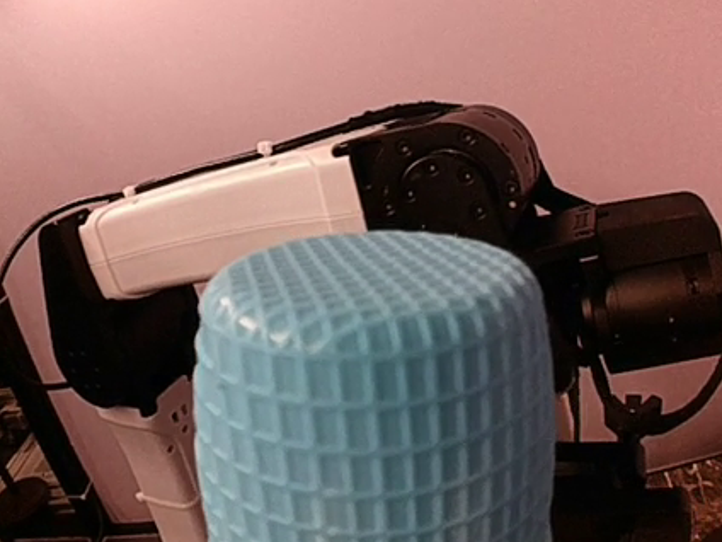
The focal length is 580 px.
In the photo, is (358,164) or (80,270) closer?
(358,164)

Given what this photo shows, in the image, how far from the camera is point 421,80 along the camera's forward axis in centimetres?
53.7

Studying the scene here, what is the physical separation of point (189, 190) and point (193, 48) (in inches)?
12.52

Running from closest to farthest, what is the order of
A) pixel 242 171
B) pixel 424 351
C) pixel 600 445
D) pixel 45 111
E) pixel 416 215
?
pixel 424 351 < pixel 600 445 < pixel 416 215 < pixel 242 171 < pixel 45 111

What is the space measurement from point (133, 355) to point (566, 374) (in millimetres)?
246

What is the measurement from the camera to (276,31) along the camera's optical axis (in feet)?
1.703

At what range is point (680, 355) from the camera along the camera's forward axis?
0.679ft

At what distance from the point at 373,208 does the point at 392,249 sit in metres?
0.162

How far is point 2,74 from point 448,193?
54.9 cm

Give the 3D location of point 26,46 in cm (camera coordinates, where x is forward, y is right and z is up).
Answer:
(51.3, -34.7, 23.9)

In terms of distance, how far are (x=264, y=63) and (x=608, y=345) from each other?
1.412 feet

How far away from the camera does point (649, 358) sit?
213 mm

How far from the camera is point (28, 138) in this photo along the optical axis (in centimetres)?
54.7

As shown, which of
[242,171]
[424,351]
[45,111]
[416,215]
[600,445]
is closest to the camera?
[424,351]

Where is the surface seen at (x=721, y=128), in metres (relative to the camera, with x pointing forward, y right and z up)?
(0.549, 0.394, 0.165)

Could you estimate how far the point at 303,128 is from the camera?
552 mm

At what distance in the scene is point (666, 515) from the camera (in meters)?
0.147

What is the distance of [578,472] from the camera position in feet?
0.569

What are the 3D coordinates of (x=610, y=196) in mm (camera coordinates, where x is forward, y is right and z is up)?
(576, 262, 82)

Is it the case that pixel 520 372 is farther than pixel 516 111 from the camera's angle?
No

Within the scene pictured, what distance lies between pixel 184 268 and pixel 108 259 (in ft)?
0.175

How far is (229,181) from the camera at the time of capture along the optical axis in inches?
10.18
